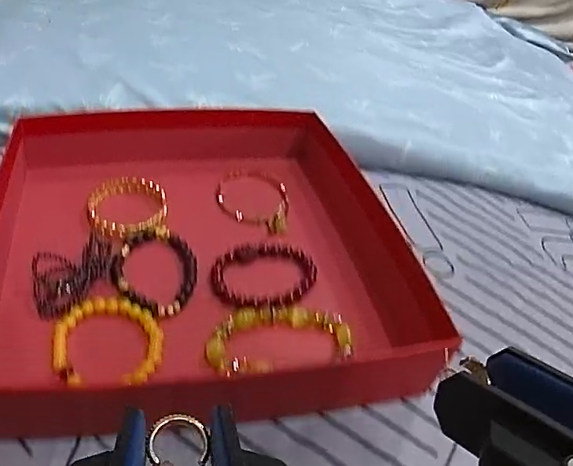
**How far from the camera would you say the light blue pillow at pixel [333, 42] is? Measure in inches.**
24.1 in

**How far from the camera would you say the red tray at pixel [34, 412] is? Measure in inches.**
6.8 in

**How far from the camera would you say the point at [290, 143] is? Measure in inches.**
16.1 in

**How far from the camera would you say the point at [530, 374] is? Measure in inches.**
4.7 in

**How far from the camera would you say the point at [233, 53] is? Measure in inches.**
20.1 in

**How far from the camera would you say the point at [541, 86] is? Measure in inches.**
30.1 in

